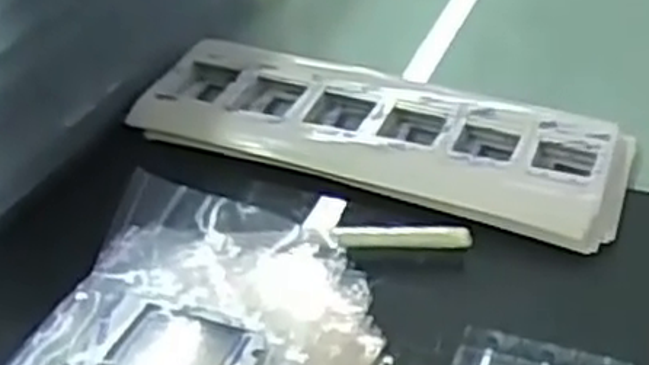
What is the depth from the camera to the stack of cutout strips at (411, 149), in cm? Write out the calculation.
Edges: (165, 73), (624, 194)
True size parallel to the image plane: about 23.7 cm
Size in pixels = sqrt((624 - 165)^2 + (194 - 73)^2) = 475 px
Focal length: about 1020 px
Distance = focal length * true size / size in pixels = 1020 * 23.7 / 475 = 50.9 cm
